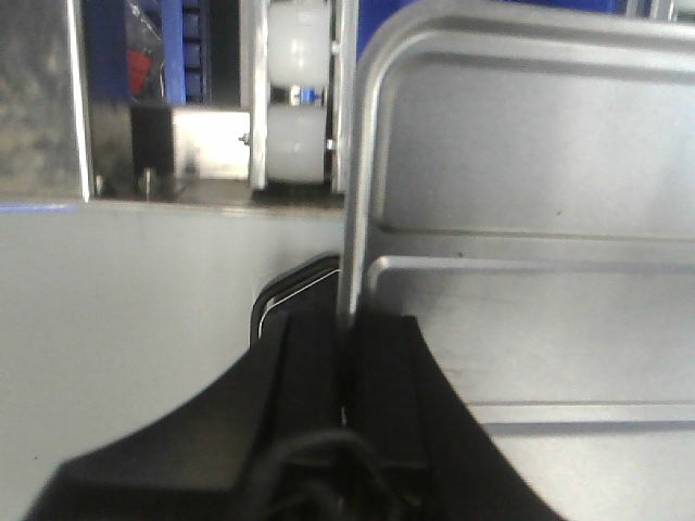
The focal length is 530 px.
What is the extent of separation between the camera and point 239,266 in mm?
887

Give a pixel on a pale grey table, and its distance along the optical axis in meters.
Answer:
[129,294], 0.881 meters

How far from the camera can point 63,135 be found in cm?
19.4

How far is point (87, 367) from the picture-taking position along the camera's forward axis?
2.855 ft

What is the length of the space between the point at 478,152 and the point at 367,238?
0.105 feet

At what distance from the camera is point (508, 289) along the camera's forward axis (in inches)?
5.34

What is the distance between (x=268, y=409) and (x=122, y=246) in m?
0.858

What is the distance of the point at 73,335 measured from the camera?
0.867 m

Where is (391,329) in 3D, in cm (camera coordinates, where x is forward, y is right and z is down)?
(10.6, 1.1, 1.8)

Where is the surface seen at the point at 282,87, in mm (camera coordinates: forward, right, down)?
(212, -21, -59)

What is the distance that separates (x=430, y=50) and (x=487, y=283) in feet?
0.191

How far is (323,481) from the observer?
0.229 feet

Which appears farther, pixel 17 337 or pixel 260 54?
pixel 17 337

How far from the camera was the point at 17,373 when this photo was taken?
86.5 centimetres

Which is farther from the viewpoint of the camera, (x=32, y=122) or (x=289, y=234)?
(x=289, y=234)

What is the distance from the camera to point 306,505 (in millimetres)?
70

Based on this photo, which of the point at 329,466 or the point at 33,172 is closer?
the point at 329,466

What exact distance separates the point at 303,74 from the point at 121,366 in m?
0.795
